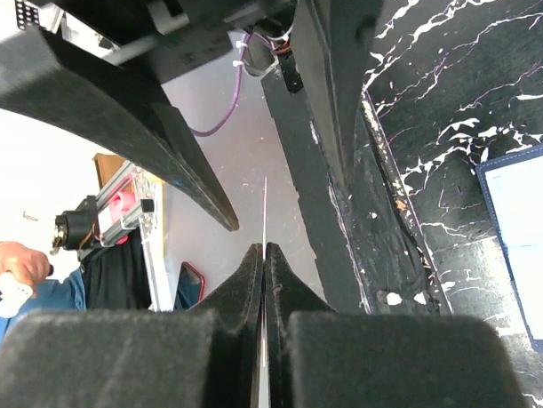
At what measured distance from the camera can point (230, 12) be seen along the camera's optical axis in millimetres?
116

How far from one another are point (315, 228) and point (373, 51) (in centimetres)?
21.6

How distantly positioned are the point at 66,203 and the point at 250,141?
2015 millimetres

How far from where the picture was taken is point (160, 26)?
0.118 metres

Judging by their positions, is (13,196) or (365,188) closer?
(365,188)

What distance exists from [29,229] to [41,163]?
146.0 cm

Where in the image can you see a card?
[266,211]

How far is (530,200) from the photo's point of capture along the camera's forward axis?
0.278m

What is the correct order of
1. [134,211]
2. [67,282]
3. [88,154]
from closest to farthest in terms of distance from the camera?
1. [134,211]
2. [67,282]
3. [88,154]

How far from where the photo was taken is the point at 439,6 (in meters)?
0.335

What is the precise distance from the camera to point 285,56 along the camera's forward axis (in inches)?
18.58

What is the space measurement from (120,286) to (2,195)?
1.482 meters

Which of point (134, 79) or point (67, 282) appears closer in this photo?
point (134, 79)

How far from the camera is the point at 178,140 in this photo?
14.4cm

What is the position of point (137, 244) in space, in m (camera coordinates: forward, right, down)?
(0.892, -0.345, 0.105)

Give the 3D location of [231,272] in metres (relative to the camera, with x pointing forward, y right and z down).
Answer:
(0.563, -0.065, 0.110)

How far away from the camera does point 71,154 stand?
2234 mm

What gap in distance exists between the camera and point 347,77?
12.2 centimetres
